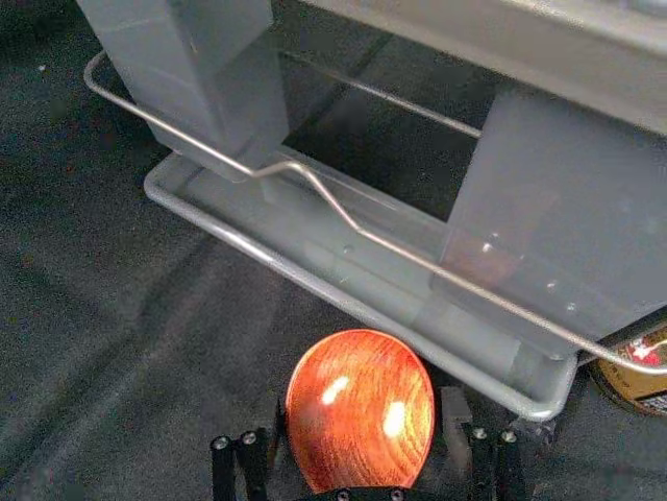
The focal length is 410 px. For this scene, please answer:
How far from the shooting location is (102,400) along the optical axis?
0.631ft

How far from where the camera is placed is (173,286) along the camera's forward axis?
0.719ft

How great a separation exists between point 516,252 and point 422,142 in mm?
166

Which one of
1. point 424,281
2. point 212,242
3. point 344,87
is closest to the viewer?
point 424,281

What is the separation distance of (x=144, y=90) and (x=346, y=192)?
0.113 m

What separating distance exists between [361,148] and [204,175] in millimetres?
100

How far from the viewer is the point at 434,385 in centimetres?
19.4

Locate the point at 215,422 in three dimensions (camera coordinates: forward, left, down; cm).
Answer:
(18.8, 5.4, 7.9)

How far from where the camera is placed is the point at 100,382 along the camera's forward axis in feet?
0.643

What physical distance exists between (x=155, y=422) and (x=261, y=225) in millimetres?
108

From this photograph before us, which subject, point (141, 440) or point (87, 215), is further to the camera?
point (87, 215)

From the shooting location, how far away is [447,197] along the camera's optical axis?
25.2cm

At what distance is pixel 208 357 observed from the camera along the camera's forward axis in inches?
7.95

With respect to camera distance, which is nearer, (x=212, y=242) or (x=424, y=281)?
(x=424, y=281)

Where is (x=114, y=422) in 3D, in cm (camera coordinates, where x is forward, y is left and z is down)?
(18.8, 10.1, 7.9)

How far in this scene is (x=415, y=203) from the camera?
249mm

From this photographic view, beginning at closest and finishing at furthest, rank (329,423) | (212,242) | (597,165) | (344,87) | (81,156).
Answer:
(597,165), (329,423), (212,242), (81,156), (344,87)

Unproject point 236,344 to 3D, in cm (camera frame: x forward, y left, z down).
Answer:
(20.5, 4.8, 4.7)

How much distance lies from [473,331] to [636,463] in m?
0.087

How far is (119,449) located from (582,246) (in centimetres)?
19.9

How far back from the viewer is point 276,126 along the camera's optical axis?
0.628ft

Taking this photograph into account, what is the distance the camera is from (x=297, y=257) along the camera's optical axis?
0.216 m
